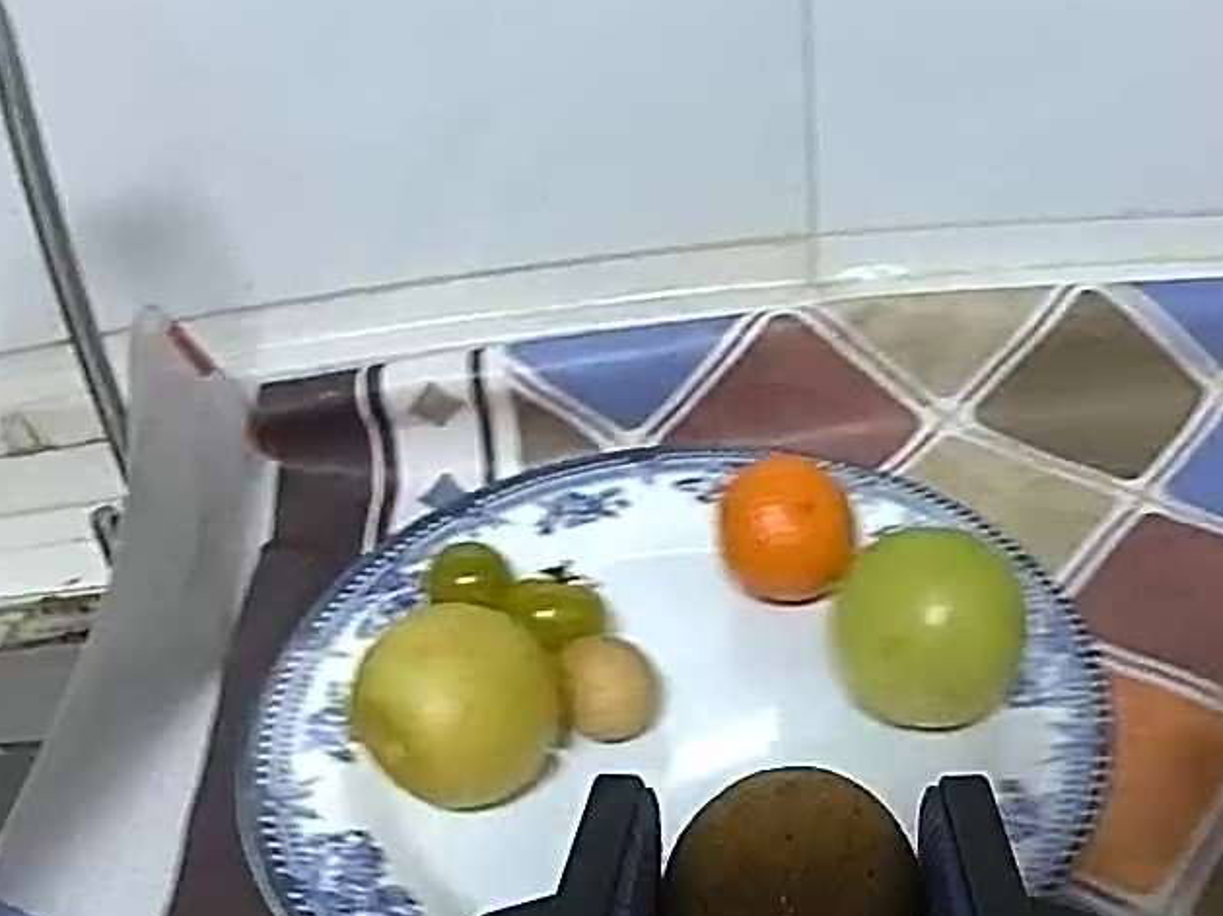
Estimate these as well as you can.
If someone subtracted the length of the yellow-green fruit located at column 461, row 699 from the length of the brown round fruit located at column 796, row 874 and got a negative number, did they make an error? no
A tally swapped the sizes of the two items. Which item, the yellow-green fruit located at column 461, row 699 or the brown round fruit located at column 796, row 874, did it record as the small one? the yellow-green fruit
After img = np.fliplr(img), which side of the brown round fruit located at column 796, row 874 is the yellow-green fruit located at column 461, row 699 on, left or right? right
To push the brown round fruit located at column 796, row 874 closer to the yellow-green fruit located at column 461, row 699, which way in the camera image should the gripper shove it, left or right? left
